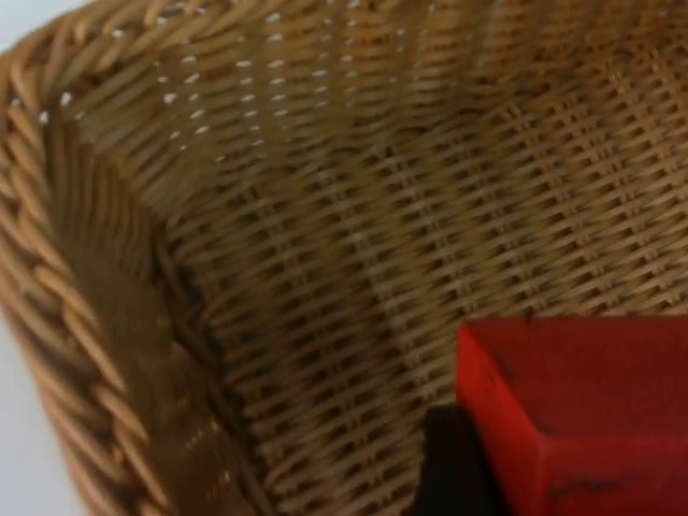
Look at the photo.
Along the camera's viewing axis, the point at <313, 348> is 187 millimetres out.
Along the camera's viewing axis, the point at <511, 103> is 226 millimetres out.
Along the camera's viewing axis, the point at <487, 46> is 199 millimetres out.
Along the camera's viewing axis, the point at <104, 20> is 142 millimetres out.
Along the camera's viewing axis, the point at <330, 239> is 198 millimetres out.
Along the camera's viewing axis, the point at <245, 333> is 183 millimetres out.
